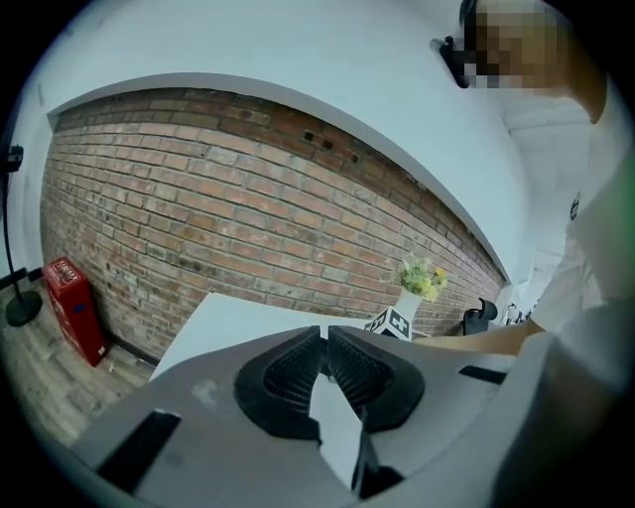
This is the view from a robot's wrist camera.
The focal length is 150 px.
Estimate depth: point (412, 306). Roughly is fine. approximately 16 in
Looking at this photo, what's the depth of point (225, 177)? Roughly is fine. approximately 17 in
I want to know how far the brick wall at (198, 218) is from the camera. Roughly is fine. approximately 17 in
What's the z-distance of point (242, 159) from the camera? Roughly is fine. approximately 17 in
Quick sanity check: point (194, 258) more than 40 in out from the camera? no
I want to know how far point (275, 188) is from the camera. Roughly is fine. approximately 19 in
